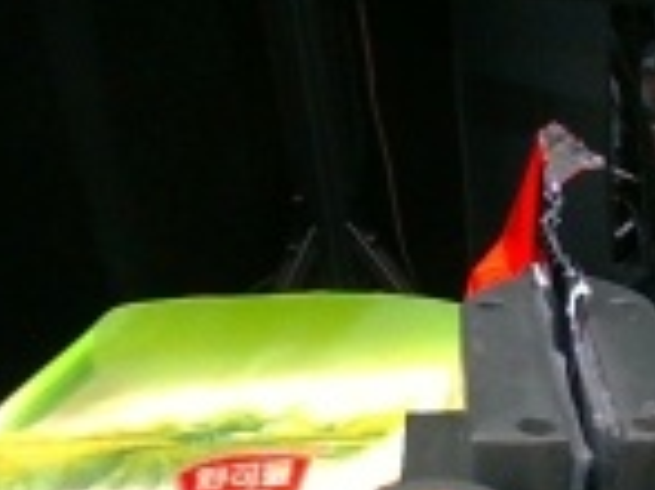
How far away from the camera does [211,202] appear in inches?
60.74

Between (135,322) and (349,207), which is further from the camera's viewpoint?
(349,207)

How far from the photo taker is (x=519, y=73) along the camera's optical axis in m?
1.465

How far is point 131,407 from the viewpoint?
27.0cm

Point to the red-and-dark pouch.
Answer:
(536, 229)

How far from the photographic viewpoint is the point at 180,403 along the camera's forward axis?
276 mm

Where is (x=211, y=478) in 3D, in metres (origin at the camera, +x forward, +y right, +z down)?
(0.294, -0.034, 0.070)

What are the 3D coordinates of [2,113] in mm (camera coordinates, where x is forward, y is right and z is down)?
(1298, -404, -164)

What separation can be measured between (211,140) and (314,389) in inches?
49.49

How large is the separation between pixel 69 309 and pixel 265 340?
119.3 cm

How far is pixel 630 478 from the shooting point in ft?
0.246

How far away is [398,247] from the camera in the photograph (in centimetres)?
162.1

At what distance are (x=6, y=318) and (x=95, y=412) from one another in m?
1.155

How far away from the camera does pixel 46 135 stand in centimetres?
134.7

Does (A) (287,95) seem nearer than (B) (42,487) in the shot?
No

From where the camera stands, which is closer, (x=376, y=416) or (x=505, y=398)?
(x=505, y=398)

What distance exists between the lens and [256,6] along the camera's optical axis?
4.996 feet

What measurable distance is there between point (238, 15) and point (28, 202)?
16.53 inches
